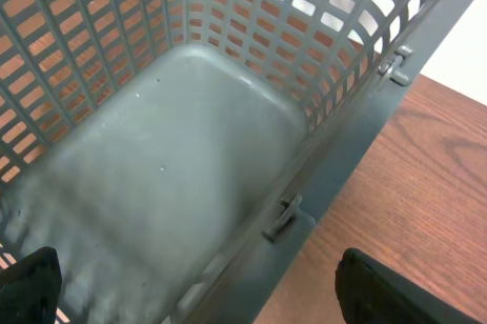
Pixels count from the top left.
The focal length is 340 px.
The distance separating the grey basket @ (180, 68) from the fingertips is 42.4 centimeters.
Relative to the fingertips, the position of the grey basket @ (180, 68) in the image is higher.
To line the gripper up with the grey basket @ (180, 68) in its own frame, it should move 2.4 centimeters to the left and 4.4 centimeters down.
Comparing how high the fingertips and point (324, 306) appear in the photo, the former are higher.
